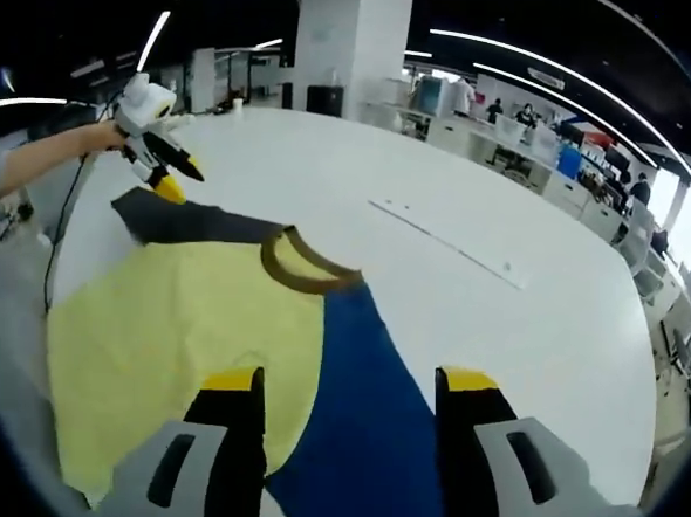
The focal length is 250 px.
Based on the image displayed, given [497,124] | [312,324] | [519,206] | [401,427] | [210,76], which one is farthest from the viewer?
[210,76]

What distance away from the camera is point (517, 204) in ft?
1.75

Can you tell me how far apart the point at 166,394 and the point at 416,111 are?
2.52 meters

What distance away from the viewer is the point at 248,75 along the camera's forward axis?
5471 millimetres

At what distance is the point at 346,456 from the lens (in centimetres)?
13.5

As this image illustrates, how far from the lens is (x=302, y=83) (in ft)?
8.55

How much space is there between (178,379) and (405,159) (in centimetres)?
69.5

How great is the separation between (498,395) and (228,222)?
14.59 inches

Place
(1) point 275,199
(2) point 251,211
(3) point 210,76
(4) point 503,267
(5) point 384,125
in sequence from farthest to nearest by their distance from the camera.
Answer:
(3) point 210,76 > (5) point 384,125 > (1) point 275,199 > (2) point 251,211 > (4) point 503,267

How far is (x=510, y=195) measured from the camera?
57.0 centimetres

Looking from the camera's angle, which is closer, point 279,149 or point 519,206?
point 519,206

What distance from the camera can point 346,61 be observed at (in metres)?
2.11

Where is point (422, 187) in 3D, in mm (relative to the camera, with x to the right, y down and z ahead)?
(165, -154, 504)

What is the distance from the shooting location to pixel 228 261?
0.28m

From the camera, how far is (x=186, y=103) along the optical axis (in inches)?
189.98

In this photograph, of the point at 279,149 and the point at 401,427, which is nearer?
the point at 401,427

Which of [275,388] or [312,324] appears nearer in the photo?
[275,388]

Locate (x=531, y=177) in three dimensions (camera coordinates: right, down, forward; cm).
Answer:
(316.1, -141.3, 319.8)

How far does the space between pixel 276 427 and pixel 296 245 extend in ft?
0.71

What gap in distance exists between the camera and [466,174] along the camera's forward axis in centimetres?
63.1

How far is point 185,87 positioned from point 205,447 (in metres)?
7.89

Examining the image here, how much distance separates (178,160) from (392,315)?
0.35 m

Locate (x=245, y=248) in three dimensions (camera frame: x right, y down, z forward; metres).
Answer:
(-0.128, -0.013, 0.298)
